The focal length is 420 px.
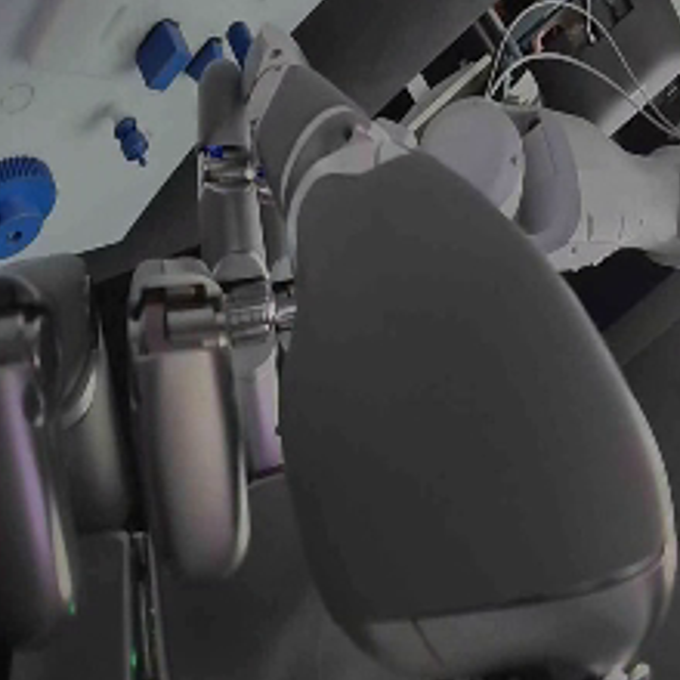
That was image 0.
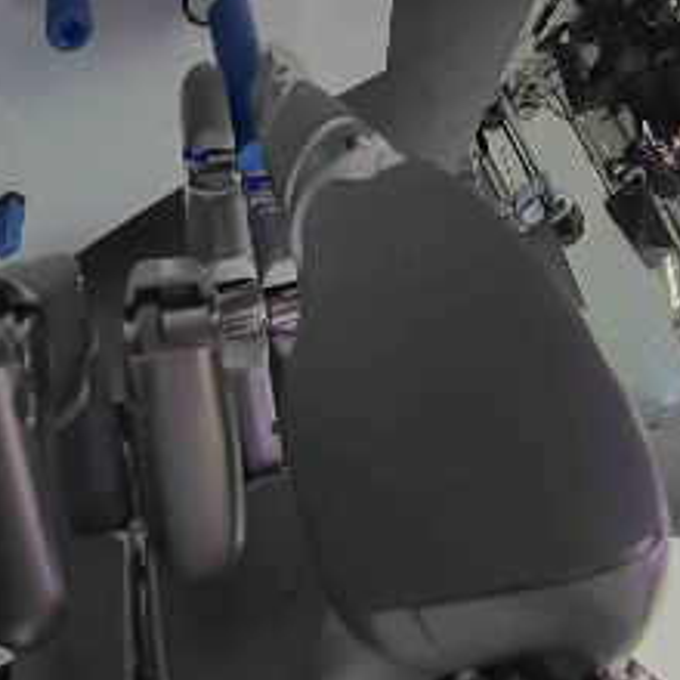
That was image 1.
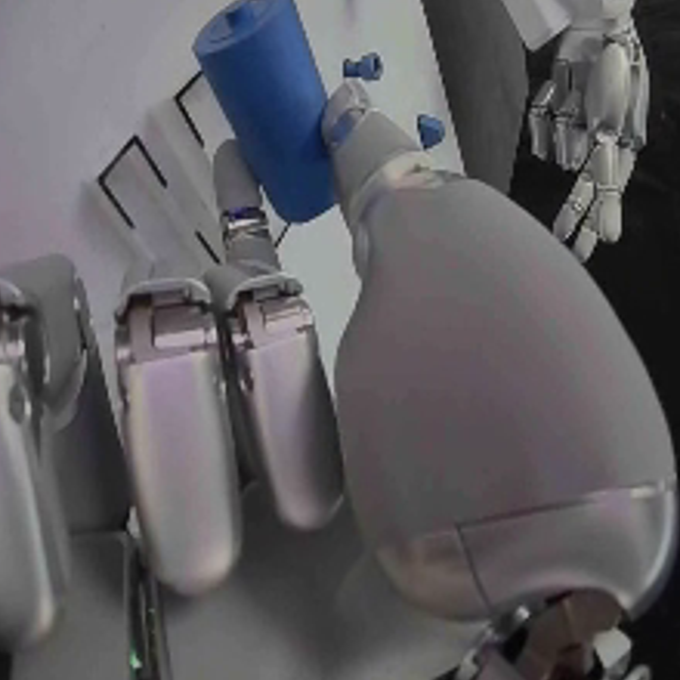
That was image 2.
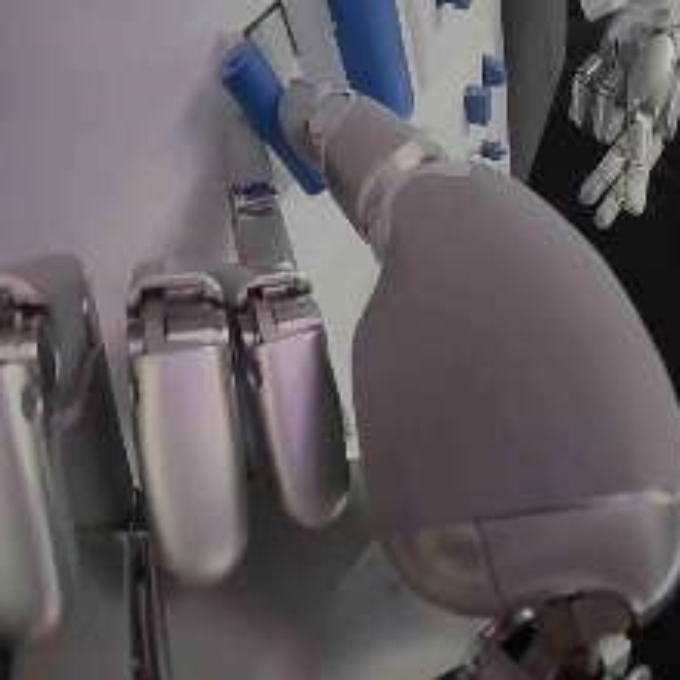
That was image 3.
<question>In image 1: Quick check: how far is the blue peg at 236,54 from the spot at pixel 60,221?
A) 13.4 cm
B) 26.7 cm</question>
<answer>A)</answer>
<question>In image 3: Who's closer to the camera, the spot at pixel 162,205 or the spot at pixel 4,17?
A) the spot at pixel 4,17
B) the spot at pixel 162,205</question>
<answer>A)</answer>
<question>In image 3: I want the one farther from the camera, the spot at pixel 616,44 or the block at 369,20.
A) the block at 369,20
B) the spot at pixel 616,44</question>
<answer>B)</answer>
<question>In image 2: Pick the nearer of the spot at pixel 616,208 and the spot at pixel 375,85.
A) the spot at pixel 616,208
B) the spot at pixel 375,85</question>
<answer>B)</answer>
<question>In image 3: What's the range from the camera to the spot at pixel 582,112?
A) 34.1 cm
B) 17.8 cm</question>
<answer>A)</answer>
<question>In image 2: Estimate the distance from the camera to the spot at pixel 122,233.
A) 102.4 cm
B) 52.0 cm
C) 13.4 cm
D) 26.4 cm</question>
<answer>C)</answer>
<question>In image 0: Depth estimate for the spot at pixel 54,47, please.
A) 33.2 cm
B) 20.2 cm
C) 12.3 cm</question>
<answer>C)</answer>
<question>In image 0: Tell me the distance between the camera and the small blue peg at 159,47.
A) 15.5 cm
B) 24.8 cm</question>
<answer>A)</answer>
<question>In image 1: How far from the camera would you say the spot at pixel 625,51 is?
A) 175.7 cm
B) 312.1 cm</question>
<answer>A)</answer>
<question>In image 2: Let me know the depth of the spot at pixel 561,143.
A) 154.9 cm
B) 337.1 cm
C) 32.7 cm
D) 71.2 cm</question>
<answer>C)</answer>
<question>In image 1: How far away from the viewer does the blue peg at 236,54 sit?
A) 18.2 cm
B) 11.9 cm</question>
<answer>B)</answer>
